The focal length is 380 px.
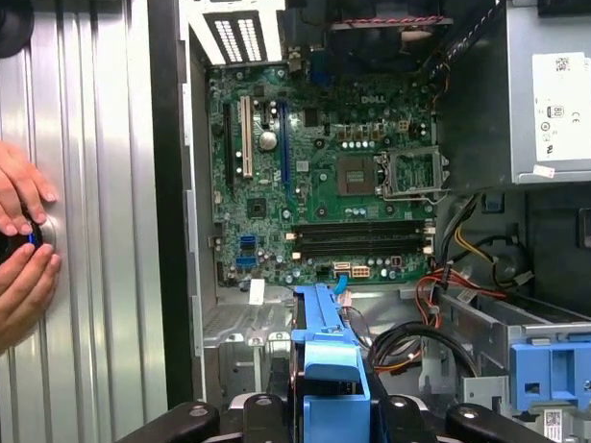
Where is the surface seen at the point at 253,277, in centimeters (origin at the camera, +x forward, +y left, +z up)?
(42.2, 4.7, -6.2)

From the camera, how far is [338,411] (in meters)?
0.115

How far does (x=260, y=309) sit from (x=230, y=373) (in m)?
0.104

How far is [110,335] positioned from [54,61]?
32.8 cm

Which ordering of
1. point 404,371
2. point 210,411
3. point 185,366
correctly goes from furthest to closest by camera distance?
point 404,371 > point 185,366 > point 210,411

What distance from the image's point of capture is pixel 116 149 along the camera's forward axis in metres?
0.443

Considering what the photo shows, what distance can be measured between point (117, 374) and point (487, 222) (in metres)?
0.466

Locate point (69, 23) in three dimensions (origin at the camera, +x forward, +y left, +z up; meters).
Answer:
(0.441, 0.261, 0.229)

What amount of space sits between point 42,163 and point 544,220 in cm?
56.4

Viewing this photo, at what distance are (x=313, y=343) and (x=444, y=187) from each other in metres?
0.313

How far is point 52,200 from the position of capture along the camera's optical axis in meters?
0.441

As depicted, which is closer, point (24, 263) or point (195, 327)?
point (195, 327)

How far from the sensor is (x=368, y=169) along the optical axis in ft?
1.375

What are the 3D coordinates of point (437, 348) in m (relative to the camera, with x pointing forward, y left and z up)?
(0.379, -0.144, -0.128)

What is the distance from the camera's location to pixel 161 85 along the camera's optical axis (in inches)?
10.48

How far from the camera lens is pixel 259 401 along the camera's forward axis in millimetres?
108

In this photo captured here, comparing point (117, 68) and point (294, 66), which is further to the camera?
point (117, 68)

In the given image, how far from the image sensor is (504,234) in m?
0.428

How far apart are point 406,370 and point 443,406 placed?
0.052 meters

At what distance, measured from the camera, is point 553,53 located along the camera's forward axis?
27.8 cm

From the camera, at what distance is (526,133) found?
278 millimetres

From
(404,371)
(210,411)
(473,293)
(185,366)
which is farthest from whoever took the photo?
(404,371)

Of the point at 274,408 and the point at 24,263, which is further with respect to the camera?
the point at 24,263
